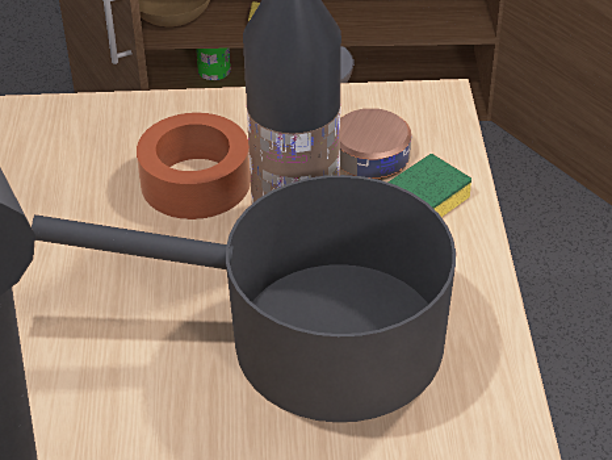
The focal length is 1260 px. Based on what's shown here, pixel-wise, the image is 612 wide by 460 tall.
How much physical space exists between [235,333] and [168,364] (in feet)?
0.251

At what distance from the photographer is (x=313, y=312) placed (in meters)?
1.192

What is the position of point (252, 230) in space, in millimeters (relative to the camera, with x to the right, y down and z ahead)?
(-49, 1, 1152)

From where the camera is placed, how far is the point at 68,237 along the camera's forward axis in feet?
3.551

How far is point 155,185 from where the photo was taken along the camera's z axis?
1.279 m

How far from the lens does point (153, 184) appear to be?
1.280 metres

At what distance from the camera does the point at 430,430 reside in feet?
3.592

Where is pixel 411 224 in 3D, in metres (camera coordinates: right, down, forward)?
(0.098, -0.005, 1.166)

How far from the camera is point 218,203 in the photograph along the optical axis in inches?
50.69

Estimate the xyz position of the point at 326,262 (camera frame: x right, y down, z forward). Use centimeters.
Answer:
(2.0, 3.2, 123.5)

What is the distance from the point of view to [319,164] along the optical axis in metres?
1.184

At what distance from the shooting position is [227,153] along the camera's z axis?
1295 mm

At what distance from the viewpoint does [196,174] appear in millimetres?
1272

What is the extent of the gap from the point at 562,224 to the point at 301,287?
4.526ft

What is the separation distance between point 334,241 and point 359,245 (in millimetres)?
24

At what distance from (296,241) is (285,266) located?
30 millimetres
